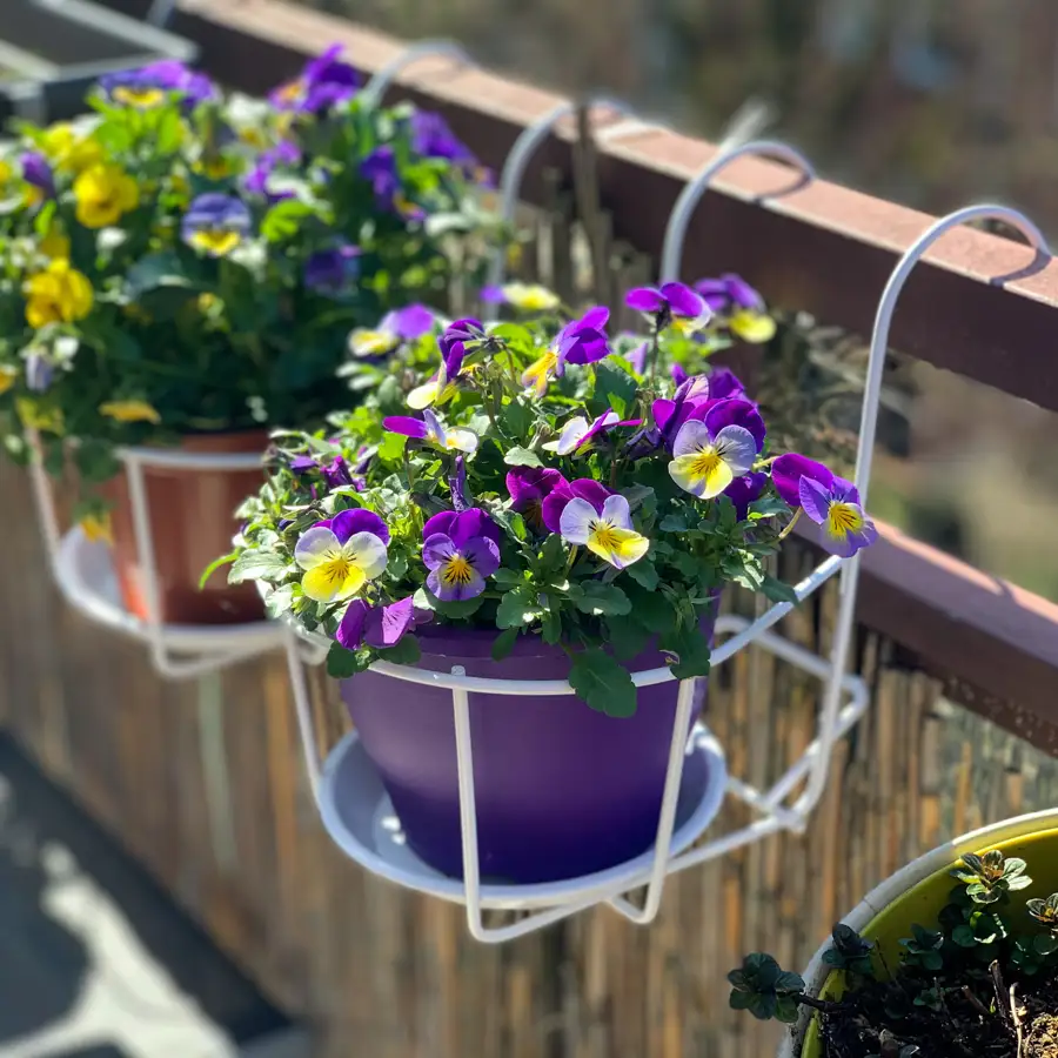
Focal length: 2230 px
is the white metal plant holder located at (681,818) closer than 400 mm to the camera
Format: JSON
Answer: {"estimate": false}
Estimate the camera's range to the pot saucer located at (400,865). Answer in millimeters. Format: JSON
Answer: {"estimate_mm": 904}
depth of the white powder coated metal frame located at (100,577)
Answer in millimeters. Format: JSON
Answer: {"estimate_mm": 1160}
For the purple flower pot located at (517,762) and the terracotta pot located at (189,534), which is farther from the camera? Format: JSON
Answer: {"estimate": "terracotta pot"}
I want the one farther from the camera, the potted plant located at (534,566) or the surface at (20,196). Format: JSON
Answer: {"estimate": "surface at (20,196)"}
